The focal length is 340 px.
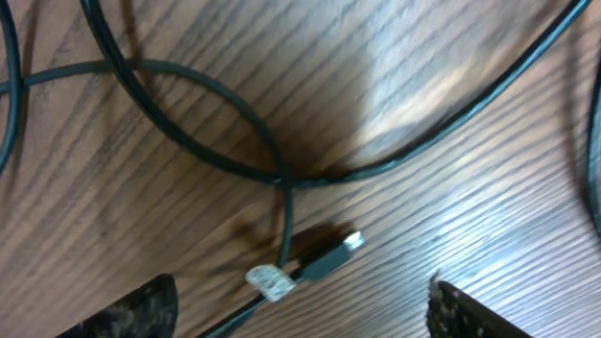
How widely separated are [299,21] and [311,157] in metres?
0.049

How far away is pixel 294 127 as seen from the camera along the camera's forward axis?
5.14 inches

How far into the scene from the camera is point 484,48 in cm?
12.0

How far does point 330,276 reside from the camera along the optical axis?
0.486ft

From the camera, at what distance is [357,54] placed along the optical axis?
0.401 feet

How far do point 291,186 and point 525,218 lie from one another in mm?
97

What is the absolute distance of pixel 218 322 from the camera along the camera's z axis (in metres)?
0.157

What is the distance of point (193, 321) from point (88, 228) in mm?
63

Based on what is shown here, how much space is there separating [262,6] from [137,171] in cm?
8.1

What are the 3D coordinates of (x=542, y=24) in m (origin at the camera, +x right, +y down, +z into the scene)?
(0.084, -0.051, 0.116)

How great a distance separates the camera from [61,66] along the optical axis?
12.9 cm

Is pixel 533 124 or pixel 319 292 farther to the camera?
pixel 319 292

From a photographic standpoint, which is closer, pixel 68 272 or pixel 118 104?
pixel 118 104

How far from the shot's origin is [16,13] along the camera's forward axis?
0.124 m

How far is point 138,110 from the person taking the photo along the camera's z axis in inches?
5.19

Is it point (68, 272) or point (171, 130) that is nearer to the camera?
point (171, 130)

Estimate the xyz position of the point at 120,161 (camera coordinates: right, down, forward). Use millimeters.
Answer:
(-73, -3, 138)

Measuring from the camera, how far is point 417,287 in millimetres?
148

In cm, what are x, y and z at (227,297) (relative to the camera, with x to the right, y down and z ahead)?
(-3.3, 5.9, 15.4)

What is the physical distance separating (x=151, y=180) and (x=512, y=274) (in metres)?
0.159

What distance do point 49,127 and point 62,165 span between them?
0.051 feet
